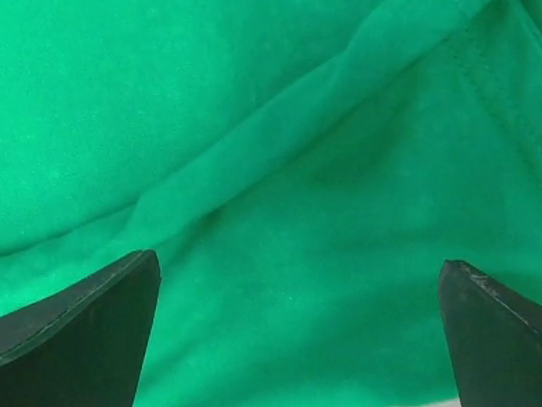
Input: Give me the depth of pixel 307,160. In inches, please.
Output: The depth is 6 in.
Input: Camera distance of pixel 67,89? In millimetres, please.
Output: About 208 mm.
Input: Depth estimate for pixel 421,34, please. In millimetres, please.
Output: Roughly 158 mm from the viewpoint.
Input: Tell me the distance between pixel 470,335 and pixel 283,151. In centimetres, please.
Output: Just about 7 cm.
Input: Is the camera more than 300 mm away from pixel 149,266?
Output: Nope
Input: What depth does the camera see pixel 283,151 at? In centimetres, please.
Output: 16 cm from the camera.
